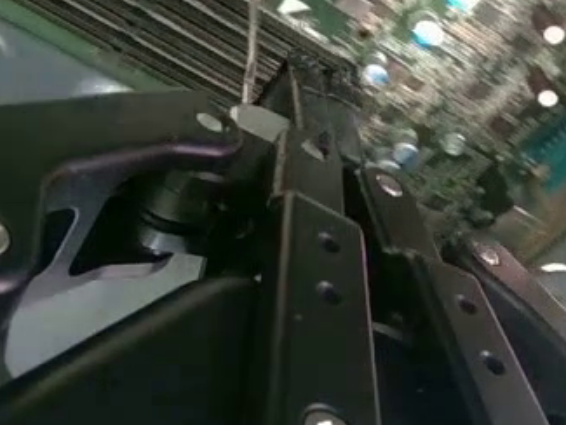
Input: From this vantage point, how far off is point (288, 251) (mm)?
Output: 87 mm.
Input: From this vantage point, how far off is point (472, 396) (mm)?
Output: 79 mm.
Input: From this vantage point, how far off is point (143, 25) (mm)?
Output: 205 mm.
Input: From this vantage point, how far off is point (554, 291) (mm)?
Output: 212 mm.
Input: From this vantage point, how far off is point (161, 119) (mm)?
Output: 103 mm.
Input: From this vantage point, how far off is point (262, 265) (mm)?
Output: 91 mm.
Input: What depth does the camera see point (112, 262) at (mm)?
Output: 105 mm.
